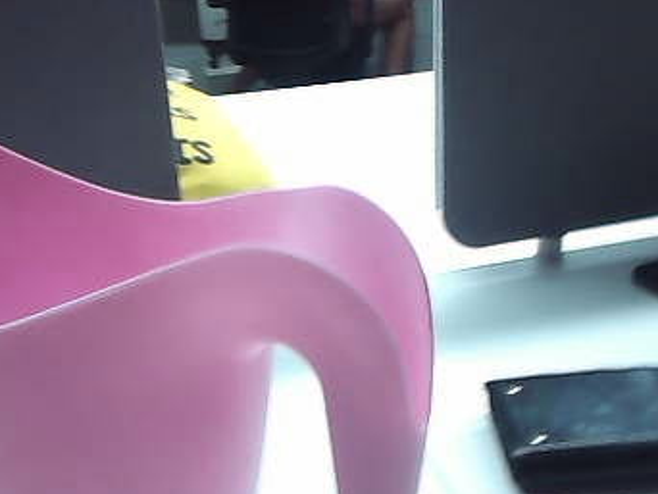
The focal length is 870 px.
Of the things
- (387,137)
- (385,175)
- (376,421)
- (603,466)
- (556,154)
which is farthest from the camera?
(387,137)

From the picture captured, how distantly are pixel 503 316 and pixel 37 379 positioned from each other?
473mm

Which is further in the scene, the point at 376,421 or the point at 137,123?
the point at 137,123

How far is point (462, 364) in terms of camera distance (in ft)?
1.907

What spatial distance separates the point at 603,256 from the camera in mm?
733

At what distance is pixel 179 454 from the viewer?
0.253m

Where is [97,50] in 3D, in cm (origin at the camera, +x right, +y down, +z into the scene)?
(-14.9, -12.6, 56.6)

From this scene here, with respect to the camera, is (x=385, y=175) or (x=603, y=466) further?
(x=385, y=175)

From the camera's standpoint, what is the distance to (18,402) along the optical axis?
0.719 ft

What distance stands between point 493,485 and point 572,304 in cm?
22.8

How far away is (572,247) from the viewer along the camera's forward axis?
2.471 ft

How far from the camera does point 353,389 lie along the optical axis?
0.745 ft

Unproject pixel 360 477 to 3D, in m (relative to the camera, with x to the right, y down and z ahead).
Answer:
(0.009, 0.065, 0.247)

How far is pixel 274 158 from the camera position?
1.024 metres

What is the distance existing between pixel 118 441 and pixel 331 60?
3220 millimetres

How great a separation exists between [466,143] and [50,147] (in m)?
0.301

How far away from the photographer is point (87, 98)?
1.886 feet

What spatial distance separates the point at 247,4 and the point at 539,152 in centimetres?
273.3

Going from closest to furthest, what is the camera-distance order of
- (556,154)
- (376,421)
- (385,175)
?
(376,421) → (556,154) → (385,175)

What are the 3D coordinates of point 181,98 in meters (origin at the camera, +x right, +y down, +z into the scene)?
(-0.158, -0.159, 0.942)

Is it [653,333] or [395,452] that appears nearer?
[395,452]

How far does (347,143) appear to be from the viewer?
1069 mm

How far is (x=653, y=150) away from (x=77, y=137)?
0.451 m
